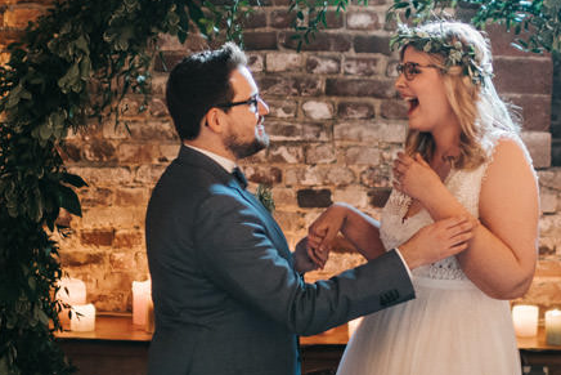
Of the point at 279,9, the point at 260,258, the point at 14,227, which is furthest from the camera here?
the point at 279,9

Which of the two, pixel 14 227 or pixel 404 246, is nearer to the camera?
pixel 404 246

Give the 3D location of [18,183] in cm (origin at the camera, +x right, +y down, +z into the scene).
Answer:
(-77, -1, 330)

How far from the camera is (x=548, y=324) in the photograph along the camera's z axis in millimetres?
3814

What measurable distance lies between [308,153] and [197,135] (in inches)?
57.0

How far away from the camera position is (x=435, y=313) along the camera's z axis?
9.54 feet

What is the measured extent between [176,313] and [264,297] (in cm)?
25

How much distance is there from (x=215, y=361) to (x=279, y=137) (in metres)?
1.64

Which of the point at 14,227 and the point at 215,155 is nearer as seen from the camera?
the point at 215,155

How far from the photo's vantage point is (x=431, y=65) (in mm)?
2979

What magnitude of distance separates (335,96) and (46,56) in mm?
1241

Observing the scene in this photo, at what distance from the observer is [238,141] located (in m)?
2.81

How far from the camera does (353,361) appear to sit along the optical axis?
3.05m

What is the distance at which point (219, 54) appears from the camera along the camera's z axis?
283 centimetres

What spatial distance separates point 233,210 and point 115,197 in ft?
5.64

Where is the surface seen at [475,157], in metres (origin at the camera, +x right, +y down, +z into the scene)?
(0.52, -0.08, 2.94)

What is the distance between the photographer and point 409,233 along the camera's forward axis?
3002mm

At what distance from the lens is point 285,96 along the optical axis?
13.8ft

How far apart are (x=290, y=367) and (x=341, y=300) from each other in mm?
284

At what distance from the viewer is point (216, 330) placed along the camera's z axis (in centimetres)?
272

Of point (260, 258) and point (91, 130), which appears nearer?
point (260, 258)

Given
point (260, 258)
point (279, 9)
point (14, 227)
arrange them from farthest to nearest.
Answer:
point (279, 9) > point (14, 227) > point (260, 258)

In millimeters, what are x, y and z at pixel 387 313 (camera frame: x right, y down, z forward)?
(293, 343, 2994)
